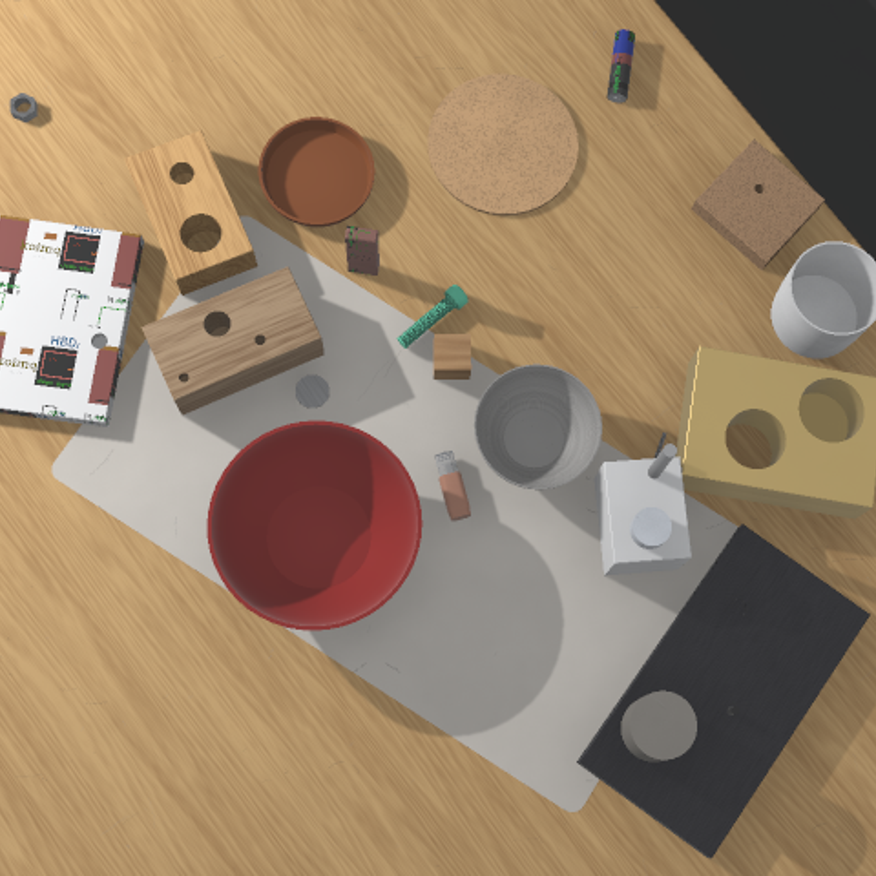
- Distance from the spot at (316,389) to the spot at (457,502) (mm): 121
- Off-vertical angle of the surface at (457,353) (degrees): 90
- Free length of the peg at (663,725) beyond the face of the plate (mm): 39
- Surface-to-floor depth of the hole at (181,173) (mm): 18
